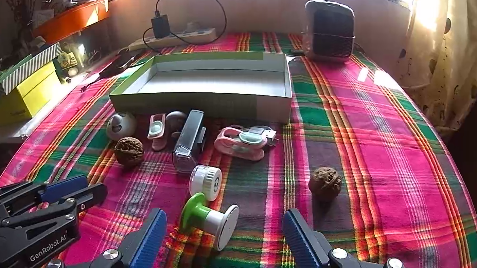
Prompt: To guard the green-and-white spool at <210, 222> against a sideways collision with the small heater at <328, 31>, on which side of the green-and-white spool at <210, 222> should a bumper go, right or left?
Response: right

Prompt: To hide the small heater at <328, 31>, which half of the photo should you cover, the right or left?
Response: right

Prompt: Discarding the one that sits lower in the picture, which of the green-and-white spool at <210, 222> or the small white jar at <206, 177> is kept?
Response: the small white jar

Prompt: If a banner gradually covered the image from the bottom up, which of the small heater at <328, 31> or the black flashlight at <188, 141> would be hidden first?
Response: the black flashlight

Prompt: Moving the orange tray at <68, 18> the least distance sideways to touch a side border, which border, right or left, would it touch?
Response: left

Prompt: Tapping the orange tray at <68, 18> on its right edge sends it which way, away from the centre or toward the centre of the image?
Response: away from the centre

